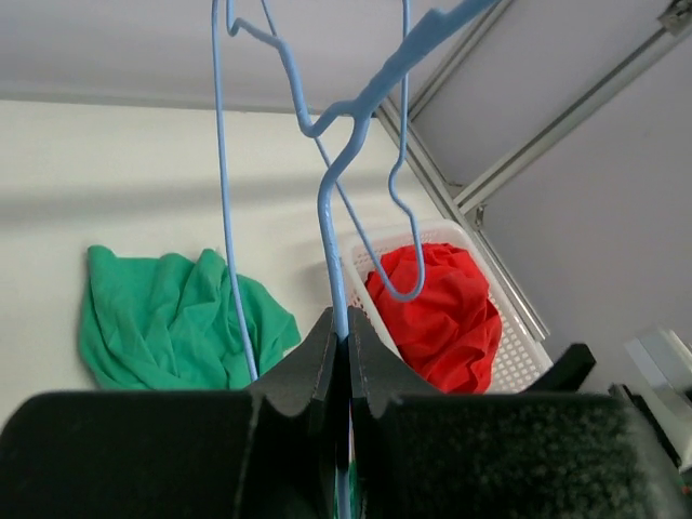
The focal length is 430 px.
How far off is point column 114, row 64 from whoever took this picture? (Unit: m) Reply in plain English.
Maybe 0.58 m.

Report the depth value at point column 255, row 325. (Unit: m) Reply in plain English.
It's roughly 0.50 m from the lens.

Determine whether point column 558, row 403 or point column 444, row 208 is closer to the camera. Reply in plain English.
Point column 558, row 403 is closer to the camera.

